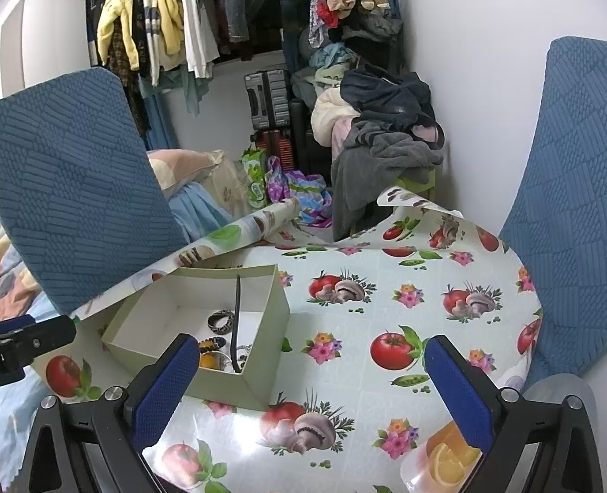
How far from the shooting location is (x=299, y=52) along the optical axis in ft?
5.296

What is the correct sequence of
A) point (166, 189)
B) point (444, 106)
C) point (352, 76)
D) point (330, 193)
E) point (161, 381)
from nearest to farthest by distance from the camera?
1. point (161, 381)
2. point (166, 189)
3. point (444, 106)
4. point (352, 76)
5. point (330, 193)

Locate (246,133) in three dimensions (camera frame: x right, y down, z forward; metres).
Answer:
(-0.510, -1.019, 2.258)

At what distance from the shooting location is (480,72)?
0.550 m

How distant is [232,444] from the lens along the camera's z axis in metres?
0.275

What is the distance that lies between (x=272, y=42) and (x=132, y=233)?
198.6cm

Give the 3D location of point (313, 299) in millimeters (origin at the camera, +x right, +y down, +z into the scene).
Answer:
(17, 92, 465)

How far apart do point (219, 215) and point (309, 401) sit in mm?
587

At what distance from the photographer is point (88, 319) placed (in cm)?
33.4

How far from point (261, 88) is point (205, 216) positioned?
118.8cm

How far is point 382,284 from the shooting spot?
1.567 ft

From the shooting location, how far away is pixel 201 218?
2.335 ft

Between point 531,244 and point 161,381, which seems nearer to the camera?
point 161,381

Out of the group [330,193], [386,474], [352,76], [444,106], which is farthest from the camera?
[330,193]

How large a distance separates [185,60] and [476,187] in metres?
1.702

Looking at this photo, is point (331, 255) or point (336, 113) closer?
point (331, 255)

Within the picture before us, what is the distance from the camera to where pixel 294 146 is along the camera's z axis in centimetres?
168.8

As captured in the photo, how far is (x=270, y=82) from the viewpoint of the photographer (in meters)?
1.461

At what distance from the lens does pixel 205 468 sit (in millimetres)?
248

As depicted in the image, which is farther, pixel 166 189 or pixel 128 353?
pixel 166 189

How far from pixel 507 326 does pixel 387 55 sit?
4.960ft

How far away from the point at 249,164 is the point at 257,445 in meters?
1.464

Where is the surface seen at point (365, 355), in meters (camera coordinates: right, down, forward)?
(0.090, 0.157, 0.364)
